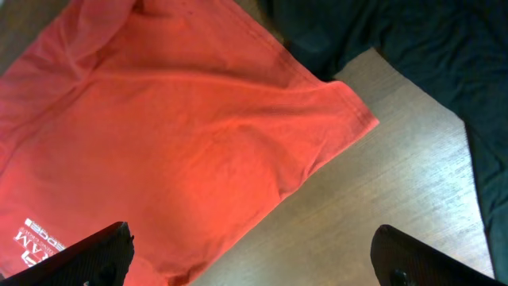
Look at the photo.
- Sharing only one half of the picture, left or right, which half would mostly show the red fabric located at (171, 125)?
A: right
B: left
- B
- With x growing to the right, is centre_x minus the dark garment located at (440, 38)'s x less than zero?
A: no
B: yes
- B
